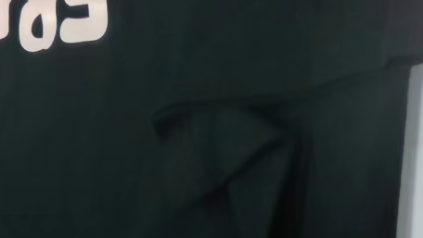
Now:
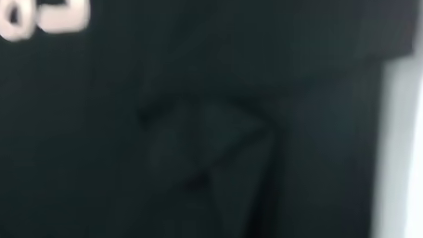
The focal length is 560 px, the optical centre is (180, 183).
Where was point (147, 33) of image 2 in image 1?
[165, 42]
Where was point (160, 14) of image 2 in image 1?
[179, 21]
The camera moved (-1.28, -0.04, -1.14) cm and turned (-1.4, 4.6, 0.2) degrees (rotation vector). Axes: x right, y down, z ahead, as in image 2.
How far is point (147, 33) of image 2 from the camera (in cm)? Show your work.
Match in image 1: (165, 42)
Lens distortion: small
Corrected for the turn = (165, 42) rotated by (1.4, -4.6, -0.2) degrees = (119, 27)
Parallax in x = 119 - 147 = -28 px
Pixels from centre = 119 - 180 = -61 px
Depth = (focal length × move right - pixels from centre × move ahead) / parallax = (560 × (-1.28) - (-61) × (-1.14)) / (-28) = (-716.8 - 69.54) / (-28) = -786.34 / (-28) = 28.1 cm
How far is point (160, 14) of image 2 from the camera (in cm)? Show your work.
Match in image 1: (179, 21)
Lens distortion: small
Corrected for the turn = (179, 21) rotated by (1.4, -4.6, -0.2) degrees = (133, 6)
Parallax in x = 133 - 160 = -27 px
Pixels from centre = 133 - 180 = -47 px
Depth = (focal length × move right - pixels from centre × move ahead) / parallax = (560 × (-1.28) - (-47) × (-1.14)) / (-27) = (-716.8 - 53.58) / (-27) = -770.38 / (-27) = 28.5 cm
